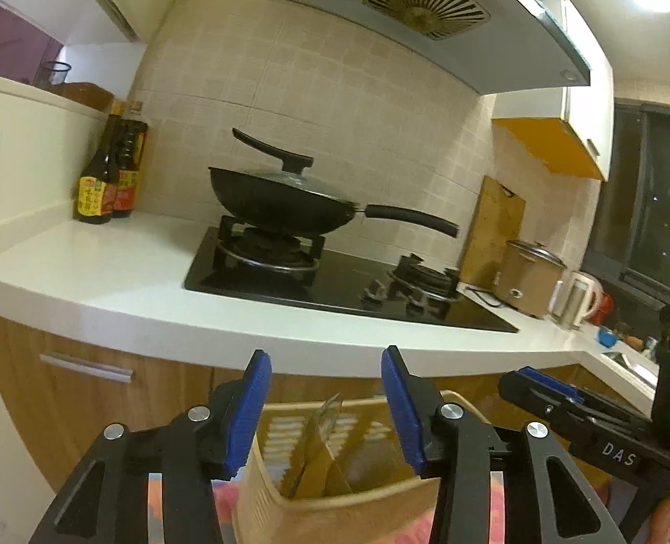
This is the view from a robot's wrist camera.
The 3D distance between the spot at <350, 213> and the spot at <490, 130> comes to 91.6 cm.
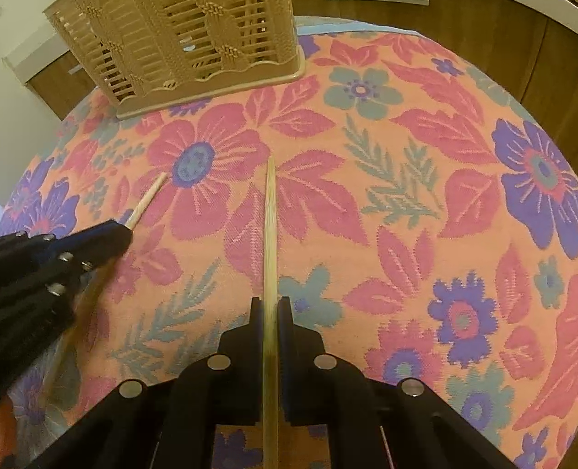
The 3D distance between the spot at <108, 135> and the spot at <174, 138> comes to 9.1 cm.
